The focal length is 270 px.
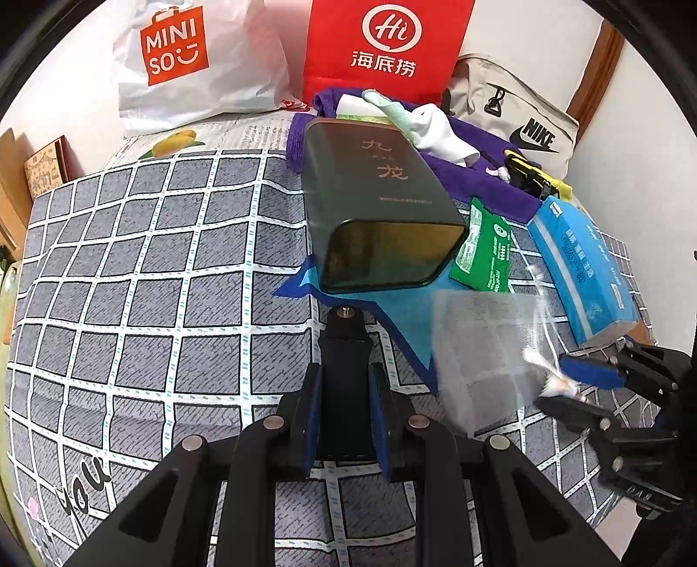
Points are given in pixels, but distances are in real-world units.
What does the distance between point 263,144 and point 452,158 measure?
0.21 m

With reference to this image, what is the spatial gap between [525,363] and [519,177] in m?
0.25

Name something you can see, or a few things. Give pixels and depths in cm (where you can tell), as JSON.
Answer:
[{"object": "dark green tin", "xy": [379, 205], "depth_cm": 12.1}, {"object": "blue cloth", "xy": [392, 305], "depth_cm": 16.7}, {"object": "Miniso bag", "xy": [192, 57]}, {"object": "red bag", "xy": [388, 44]}, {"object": "brass screw", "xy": [346, 312], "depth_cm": 14.9}]

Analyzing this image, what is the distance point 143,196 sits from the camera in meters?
0.17

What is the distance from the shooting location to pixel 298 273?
16.3 cm

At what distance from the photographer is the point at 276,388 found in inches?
4.92

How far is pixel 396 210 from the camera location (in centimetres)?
12.1

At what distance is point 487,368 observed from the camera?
0.498 feet

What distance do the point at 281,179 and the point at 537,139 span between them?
1.571ft

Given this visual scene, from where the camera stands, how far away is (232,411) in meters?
0.12

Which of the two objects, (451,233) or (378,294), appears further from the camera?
(378,294)

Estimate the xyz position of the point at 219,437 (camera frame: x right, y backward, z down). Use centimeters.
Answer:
(-5.9, -10.7, 6.4)

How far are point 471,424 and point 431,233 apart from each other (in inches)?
4.33

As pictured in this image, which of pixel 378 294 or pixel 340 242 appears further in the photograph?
pixel 378 294

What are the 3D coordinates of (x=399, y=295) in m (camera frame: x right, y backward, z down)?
(0.036, -0.172, -0.005)

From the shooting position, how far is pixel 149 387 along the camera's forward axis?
0.11 metres

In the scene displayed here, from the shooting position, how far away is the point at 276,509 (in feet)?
0.31

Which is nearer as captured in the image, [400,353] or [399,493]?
[399,493]
